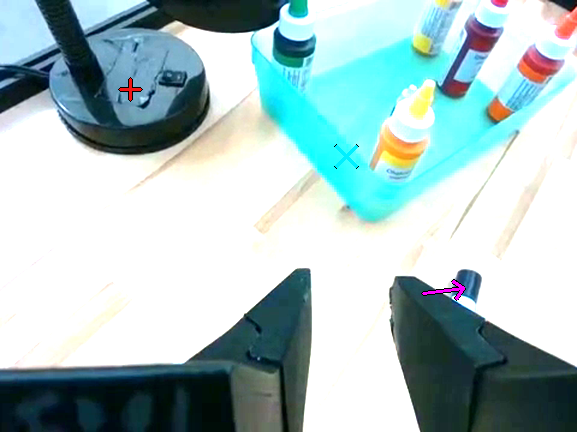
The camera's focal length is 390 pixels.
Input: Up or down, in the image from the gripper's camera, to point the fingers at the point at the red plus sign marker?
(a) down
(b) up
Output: b
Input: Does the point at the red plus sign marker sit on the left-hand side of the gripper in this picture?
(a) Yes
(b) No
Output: a
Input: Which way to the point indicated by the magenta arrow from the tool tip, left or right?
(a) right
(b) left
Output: a
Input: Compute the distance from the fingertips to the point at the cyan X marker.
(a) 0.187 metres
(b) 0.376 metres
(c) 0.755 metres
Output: a
